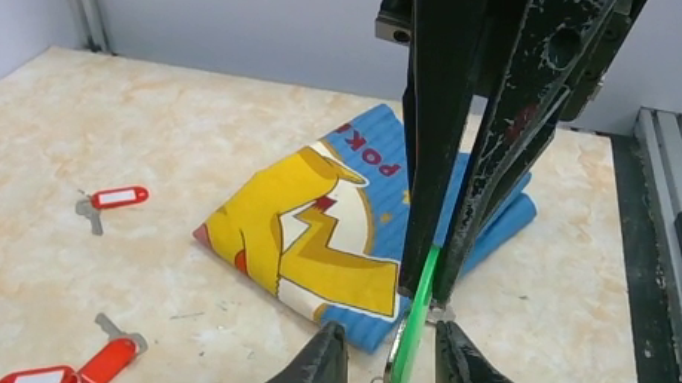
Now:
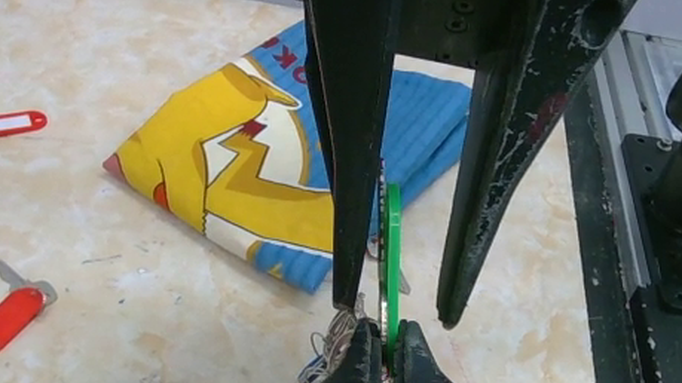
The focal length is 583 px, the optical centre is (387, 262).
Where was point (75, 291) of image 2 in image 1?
[162, 343]
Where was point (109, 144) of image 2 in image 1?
[199, 216]
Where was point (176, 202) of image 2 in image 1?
[253, 267]
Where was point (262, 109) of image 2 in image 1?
[333, 186]
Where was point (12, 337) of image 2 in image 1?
[108, 381]
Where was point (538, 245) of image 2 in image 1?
[589, 316]
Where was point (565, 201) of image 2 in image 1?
[617, 274]
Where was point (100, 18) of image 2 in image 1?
[197, 107]
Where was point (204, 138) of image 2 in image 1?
[281, 211]
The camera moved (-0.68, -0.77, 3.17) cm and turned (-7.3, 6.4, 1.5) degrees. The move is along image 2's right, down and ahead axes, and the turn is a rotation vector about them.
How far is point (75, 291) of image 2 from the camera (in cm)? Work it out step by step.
Match in image 1: (162, 343)
Lens distortion: small
Without the rotation = (162, 343) rotated by (7.3, -6.4, -1.5) degrees = (88, 277)
Disparity in y = 277 - 291 = -14 px
Pixels from centre = 277 - 262 = 15 px
Depth = (focal length * move down - pixels from centre * move ahead) / disparity = (583 * (-0.77) - 15 * 3.17) / (-14) = (-448.91 - 47.55) / (-14) = -496.46 / (-14) = 35.5 cm
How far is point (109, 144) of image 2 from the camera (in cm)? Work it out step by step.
Match in image 1: (199, 216)
Lens distortion: small
Without the rotation = (199, 216) rotated by (7.3, -6.4, -1.5) degrees = (117, 142)
Disparity in x = 117 - 109 = 8 px, too small to triangulate
Estimated depth ≈ 45.1 cm
